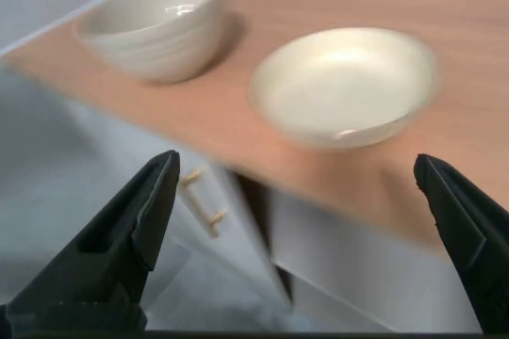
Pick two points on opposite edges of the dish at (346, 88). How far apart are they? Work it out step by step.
Real size: about 14.4 cm
Edges: (252, 88), (433, 88)
Size in pixels = 433 - 252 = 181 px
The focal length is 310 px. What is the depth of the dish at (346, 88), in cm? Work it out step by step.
Depth = focal length * real size / size in pixels = 310 * 14.4 / 181 = 24.7 cm
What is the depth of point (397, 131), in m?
0.220
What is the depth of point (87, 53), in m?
0.389
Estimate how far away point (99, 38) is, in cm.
26.8
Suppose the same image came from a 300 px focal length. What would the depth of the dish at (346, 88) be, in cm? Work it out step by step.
Depth = focal length * real size / size in pixels = 300 * 14.4 / 181 = 23.9 cm
